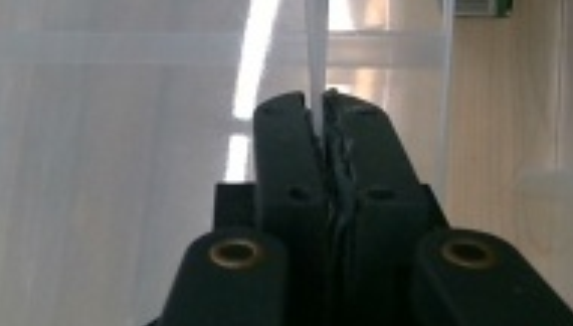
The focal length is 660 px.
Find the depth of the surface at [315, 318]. The surface at [315, 318] appears at a camera distance of 0.081 meters.
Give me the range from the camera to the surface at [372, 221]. The distance from the camera to the surface at [372, 221] is 0.080 meters.
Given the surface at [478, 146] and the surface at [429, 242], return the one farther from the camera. Of the surface at [478, 146] and the surface at [429, 242], the one farther from the camera is the surface at [478, 146].
